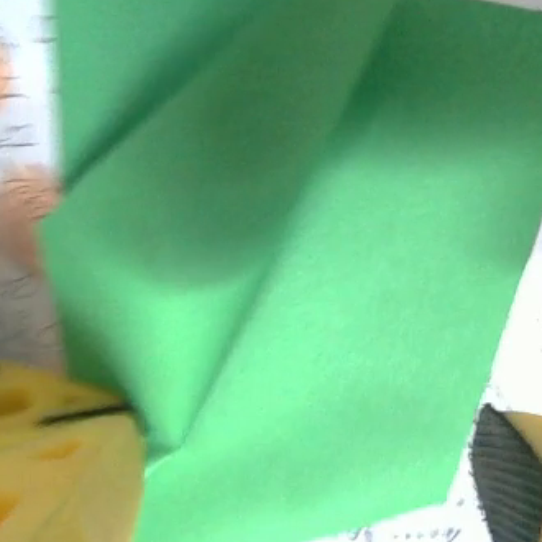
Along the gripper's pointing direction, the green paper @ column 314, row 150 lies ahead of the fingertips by 38 mm.
